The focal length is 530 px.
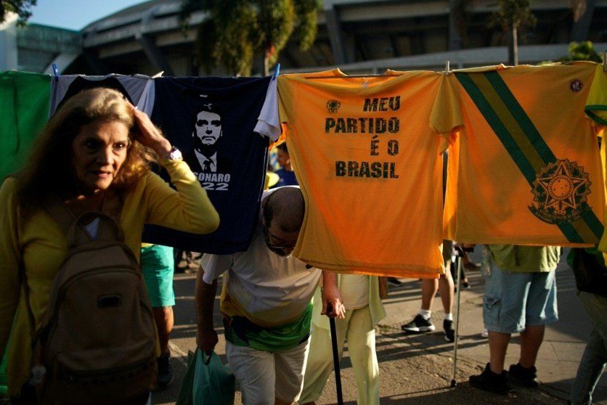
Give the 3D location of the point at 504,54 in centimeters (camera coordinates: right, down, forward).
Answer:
(1235, -914, 3275)

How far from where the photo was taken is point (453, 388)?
4.67 m

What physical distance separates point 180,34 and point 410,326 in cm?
4069

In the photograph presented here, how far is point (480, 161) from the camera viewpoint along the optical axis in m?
3.46

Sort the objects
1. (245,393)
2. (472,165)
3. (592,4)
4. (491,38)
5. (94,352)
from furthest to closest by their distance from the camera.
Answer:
(491,38)
(592,4)
(472,165)
(245,393)
(94,352)

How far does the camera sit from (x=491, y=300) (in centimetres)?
466

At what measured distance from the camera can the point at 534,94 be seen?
3.37 meters

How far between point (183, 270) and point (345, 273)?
6.68m

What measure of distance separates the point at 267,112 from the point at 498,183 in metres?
1.59

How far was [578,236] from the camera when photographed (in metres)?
3.32

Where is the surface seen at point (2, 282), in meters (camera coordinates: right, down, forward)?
(-1.11, 0.30, 1.94)

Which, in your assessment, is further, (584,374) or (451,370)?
(451,370)

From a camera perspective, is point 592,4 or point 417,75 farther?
point 592,4

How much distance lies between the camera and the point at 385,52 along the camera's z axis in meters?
43.1

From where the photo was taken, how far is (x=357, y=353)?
3.99 metres

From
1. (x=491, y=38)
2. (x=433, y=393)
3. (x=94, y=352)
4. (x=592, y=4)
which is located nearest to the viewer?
(x=94, y=352)

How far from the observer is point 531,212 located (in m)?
3.40

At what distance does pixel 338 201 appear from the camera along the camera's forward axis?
3606 millimetres

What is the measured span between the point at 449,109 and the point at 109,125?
2214mm

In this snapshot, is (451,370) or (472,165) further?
(451,370)

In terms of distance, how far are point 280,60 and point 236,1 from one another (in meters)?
23.2

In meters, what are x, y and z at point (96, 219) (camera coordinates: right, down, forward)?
(-0.78, 0.06, 2.00)

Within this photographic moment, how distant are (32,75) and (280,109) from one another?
1.88 meters
